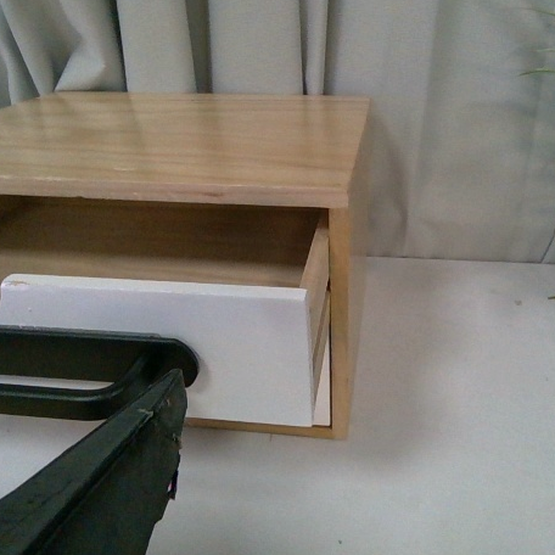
gripper approach distance the drawer located at (189, 329) (inches): 3.9
jaw tips to the handle located at (55, 371) forward along the gripper's axis (inches): 3.9
the handle located at (55, 371) offset from gripper (L/R) (inches; count left as positive): +5.6
the drawer located at (189, 329) lateral displacement from the jaws (inches; use signs: + is left): +2.9
